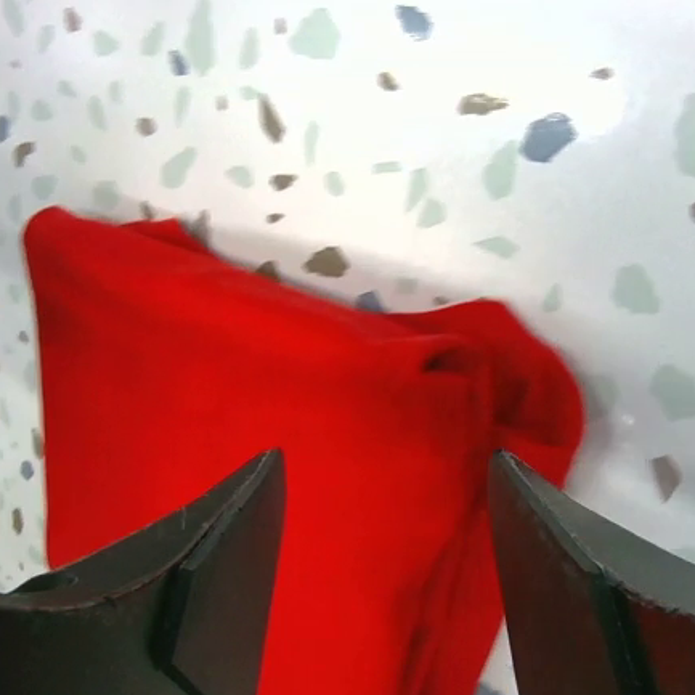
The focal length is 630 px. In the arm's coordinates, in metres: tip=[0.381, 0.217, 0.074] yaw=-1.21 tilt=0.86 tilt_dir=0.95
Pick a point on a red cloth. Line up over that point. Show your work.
Red cloth: pixel (190, 365)
Where the gripper would land: (455, 433)
Error right in the image ≈ -0.108 m
Error up in the image ≈ 0.012 m
Image right, in the arm's axes = (cos(yaw), sin(yaw)) = (cos(-1.21), sin(-1.21)) = (0.353, -0.936)
Image up, in the arm's axes = (-sin(yaw), cos(yaw)) = (0.936, 0.353)
Move = error right × image right + error up × image up = -0.108 × (0.353, -0.936) + 0.012 × (0.936, 0.353) = (-0.027, 0.105) m
New position = tip + move = (0.381, 0.217) + (-0.027, 0.105) = (0.354, 0.322) m
Distance to move = √((-0.027)² + 0.105²) = 0.108 m
Lined up before the move (within 0.02 m)? 0.108 ≥ 0.02, so no
